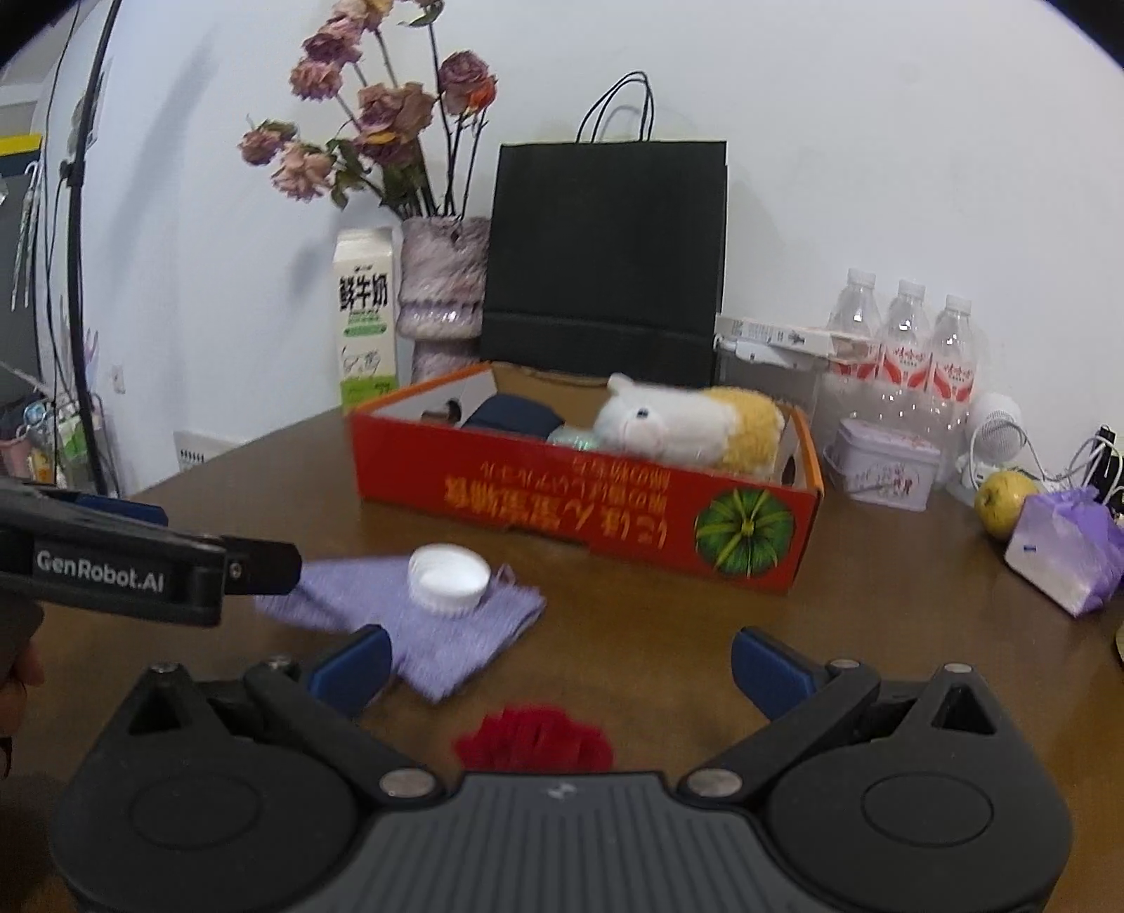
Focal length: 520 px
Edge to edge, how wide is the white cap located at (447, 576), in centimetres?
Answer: Roughly 4.2 centimetres.
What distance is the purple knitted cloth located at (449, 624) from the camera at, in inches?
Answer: Somewhere near 9.6 inches.
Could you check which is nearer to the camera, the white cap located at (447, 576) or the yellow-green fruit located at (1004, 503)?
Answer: Looks like the white cap.
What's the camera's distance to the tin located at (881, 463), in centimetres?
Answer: 43.0 centimetres or so.
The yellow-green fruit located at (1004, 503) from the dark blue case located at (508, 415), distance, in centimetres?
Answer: 46.4 centimetres or so.
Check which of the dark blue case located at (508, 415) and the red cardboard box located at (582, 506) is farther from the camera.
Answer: The dark blue case.
